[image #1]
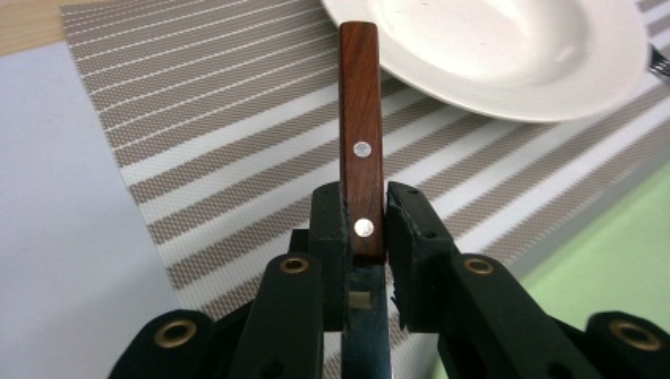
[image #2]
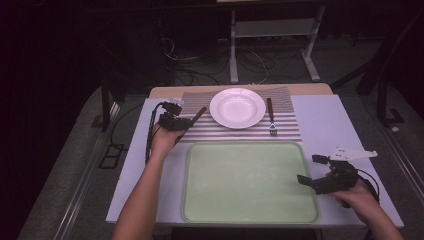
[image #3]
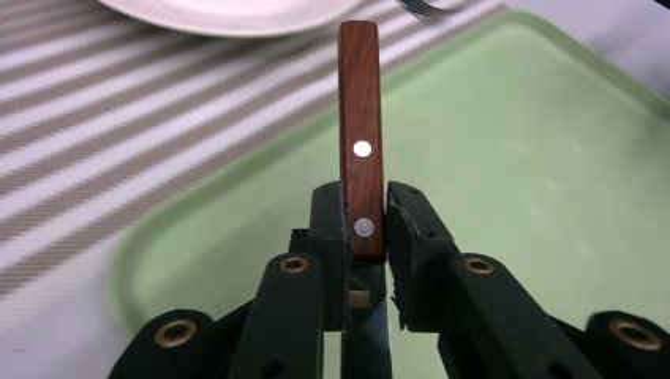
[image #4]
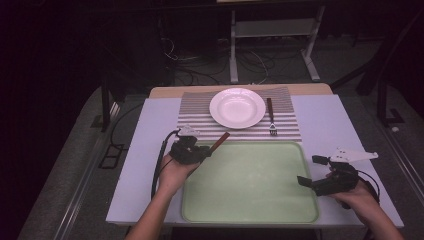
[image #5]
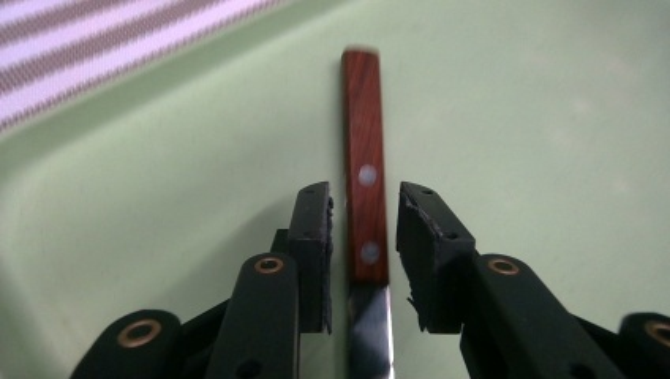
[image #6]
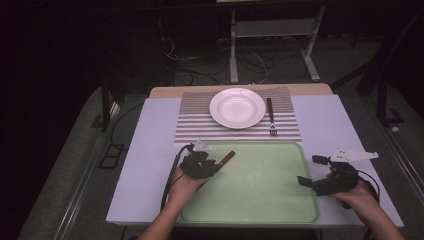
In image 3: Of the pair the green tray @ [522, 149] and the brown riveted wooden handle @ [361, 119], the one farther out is the green tray.
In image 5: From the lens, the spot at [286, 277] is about 66 millimetres away.
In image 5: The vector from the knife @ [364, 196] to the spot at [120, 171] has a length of 86 millimetres.
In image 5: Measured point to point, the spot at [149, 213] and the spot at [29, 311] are 40 millimetres apart.
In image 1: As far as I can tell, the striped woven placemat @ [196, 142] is 177 millimetres from the camera.
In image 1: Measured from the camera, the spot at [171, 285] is 147 millimetres away.
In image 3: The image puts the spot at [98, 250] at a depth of 153 millimetres.
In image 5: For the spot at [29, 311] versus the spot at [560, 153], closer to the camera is the spot at [29, 311].
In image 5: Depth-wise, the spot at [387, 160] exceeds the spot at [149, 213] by 23 millimetres.
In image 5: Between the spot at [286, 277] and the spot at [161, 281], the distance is 61 millimetres.
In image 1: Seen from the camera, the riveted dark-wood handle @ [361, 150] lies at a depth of 98 millimetres.
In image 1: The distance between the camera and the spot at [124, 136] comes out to 173 millimetres.
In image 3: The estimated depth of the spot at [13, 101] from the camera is 181 millimetres.
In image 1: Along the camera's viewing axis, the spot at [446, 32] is 228 millimetres out.
